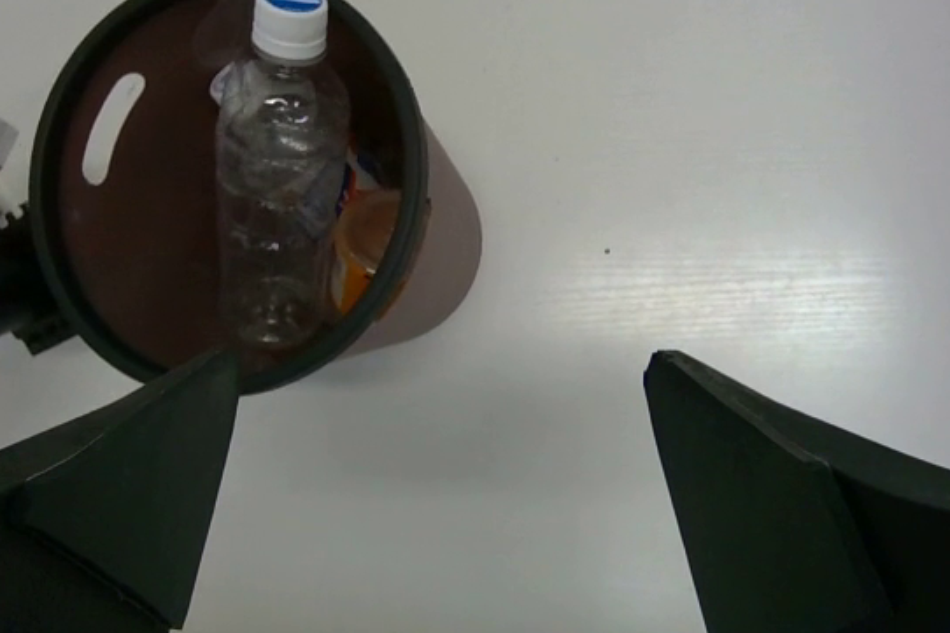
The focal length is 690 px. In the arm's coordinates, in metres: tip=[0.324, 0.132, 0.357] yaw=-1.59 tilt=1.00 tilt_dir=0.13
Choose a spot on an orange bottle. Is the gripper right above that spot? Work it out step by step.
Orange bottle: pixel (356, 258)
Where the gripper would land: (563, 357)
Offset right in the image: about -0.090 m
Offset up in the image: about 0.051 m
Image right, in the arm's axes = (cos(yaw), sin(yaw)) = (cos(-1.59), sin(-1.59)) = (-0.019, -1.000)
Image up, in the arm's axes = (-sin(yaw), cos(yaw)) = (1.000, -0.019)
Move = offset right * image right + offset up * image up = -0.090 * (-0.019, -1.000) + 0.051 * (1.000, -0.019) = (0.053, 0.089) m
New position = tip + move = (0.324, 0.132) + (0.053, 0.089) = (0.377, 0.221) m
Distance to move = sqrt(0.053^2 + 0.089^2) = 0.104 m
Lined up (within 0.02 m)? 0.104 >= 0.02, so no
